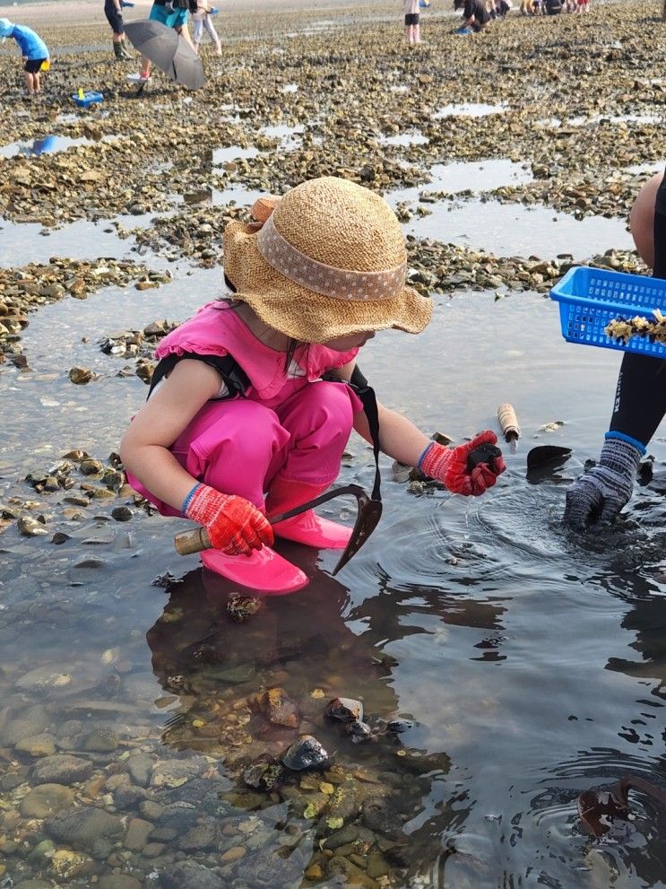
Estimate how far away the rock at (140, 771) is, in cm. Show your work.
Edges: (141, 752), (141, 786)
True size ≈ 8.0 cm
Apparent size = 786 − 752 = 34 px
Focal length ≈ 1000 px
Depth = focal length × true size / apparent size = 1000 × 8.0 / 34 = 235.3 cm
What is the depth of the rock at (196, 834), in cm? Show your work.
Edges: (216, 820), (187, 852)
True size ≈ 9.0 cm
Apparent size = √((216 − 187)² + (852 − 820)²) = 43 px
Depth = focal length × true size / apparent size = 1000 × 9.0 / 43 = 209.3 cm
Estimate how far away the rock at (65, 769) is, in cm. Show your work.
Edges: (32, 769), (92, 771)
True size ≈ 13.9 cm
Apparent size = √((92 − 32)² + (771 − 769)²) = 60 px
Depth = focal length × true size / apparent size = 1000 × 13.9 / 60 = 231.7 cm
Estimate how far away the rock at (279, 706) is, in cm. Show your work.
Edges: (279, 688), (279, 727)
True size ≈ 9.8 cm
Apparent size = 727 − 688 = 39 px
Depth = focal length × true size / apparent size = 1000 × 9.8 / 39 = 251.3 cm
